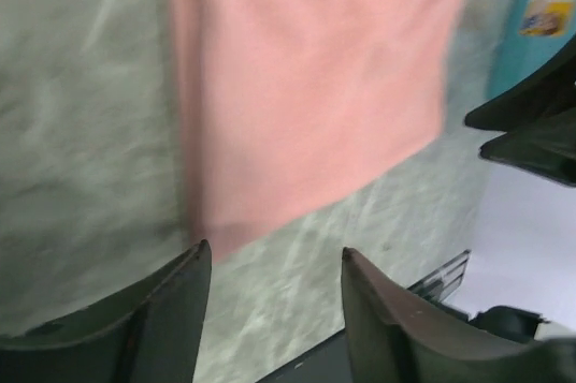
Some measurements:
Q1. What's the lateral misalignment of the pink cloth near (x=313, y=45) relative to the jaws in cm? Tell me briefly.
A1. About 1.5 centimeters right, I think.

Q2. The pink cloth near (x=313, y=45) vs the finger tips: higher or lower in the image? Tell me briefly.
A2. The pink cloth near (x=313, y=45) is higher in the image.

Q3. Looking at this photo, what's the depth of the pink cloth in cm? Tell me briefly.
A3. 21.3 centimeters.

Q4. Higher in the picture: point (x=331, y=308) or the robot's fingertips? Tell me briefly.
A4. The robot's fingertips are higher in the picture.

